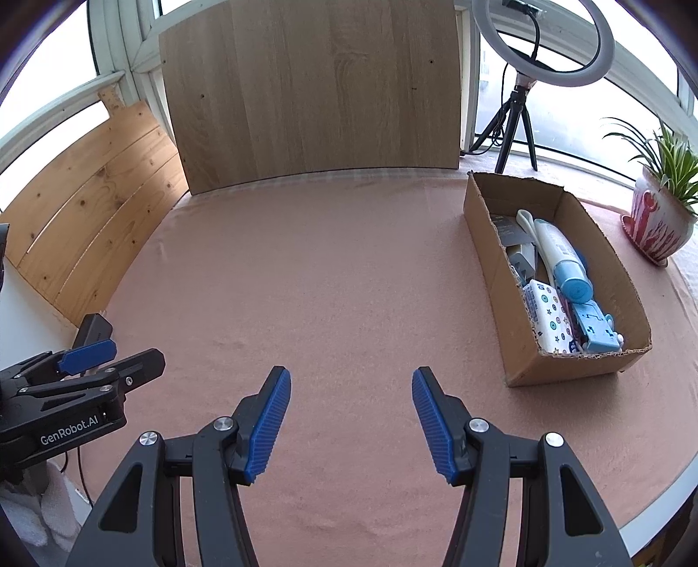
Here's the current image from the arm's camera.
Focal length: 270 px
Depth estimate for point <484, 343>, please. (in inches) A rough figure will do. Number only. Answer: 9
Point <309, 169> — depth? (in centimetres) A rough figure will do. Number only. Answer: 45
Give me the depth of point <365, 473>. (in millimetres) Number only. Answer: 171
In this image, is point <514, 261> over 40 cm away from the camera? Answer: no
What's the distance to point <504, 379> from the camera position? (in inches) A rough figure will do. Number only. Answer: 8
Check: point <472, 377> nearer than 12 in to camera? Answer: yes
